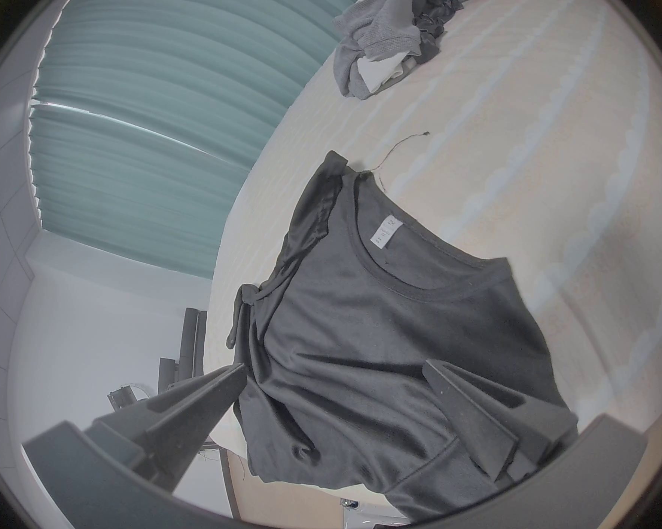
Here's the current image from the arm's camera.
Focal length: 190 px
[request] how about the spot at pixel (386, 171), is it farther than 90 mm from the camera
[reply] Yes
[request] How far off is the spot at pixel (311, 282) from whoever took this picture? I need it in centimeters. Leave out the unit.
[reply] 25.5
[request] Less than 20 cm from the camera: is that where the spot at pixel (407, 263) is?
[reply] Yes
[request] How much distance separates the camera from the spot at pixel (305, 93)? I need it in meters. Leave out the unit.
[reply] 0.749
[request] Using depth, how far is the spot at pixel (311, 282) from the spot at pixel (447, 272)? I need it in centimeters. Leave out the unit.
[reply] 16.8
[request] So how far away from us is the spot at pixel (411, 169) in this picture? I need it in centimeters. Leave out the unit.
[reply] 17.9
